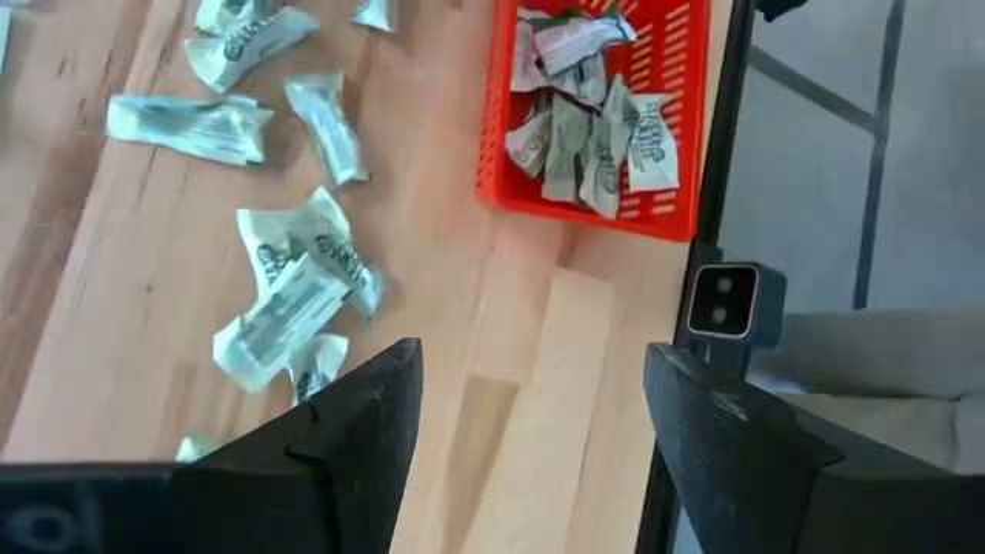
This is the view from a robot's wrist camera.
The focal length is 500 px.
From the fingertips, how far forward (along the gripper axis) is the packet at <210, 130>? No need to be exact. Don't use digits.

Thirteen centimetres.

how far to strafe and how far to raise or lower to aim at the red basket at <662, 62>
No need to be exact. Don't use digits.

Eight centimetres to the right, eight centimetres up.

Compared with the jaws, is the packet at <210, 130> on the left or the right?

Left.

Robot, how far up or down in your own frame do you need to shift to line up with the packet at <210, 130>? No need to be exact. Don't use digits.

Four centimetres up.

